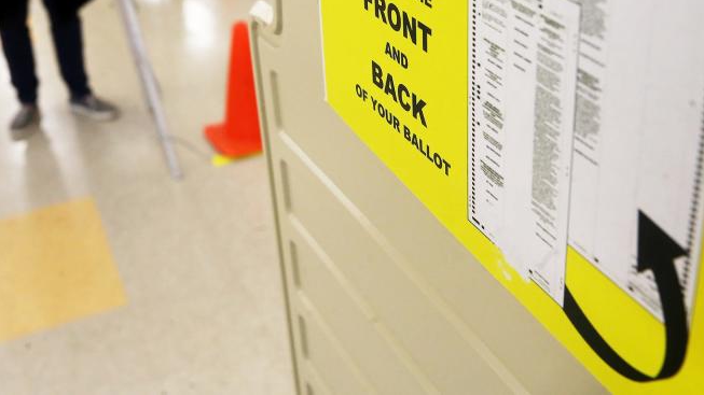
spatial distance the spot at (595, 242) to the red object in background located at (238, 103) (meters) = 2.34
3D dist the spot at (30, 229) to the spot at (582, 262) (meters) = 2.30
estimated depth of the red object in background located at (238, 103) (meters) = 3.75
